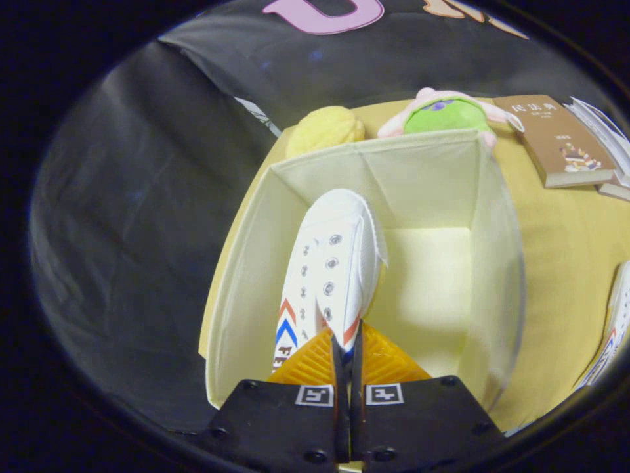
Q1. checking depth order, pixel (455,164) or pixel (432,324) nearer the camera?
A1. pixel (455,164)

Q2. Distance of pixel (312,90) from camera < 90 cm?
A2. yes

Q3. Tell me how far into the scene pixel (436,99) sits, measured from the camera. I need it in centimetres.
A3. 21.3 cm

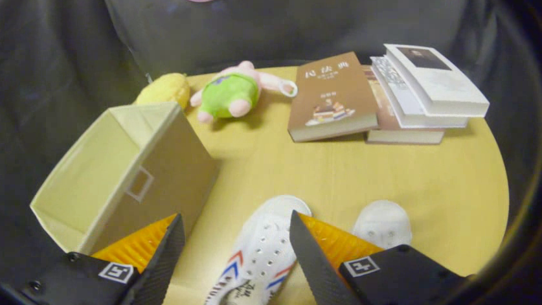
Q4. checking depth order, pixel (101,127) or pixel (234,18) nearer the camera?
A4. pixel (101,127)

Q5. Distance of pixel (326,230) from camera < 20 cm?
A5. yes

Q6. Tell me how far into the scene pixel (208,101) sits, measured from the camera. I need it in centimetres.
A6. 42.2 cm

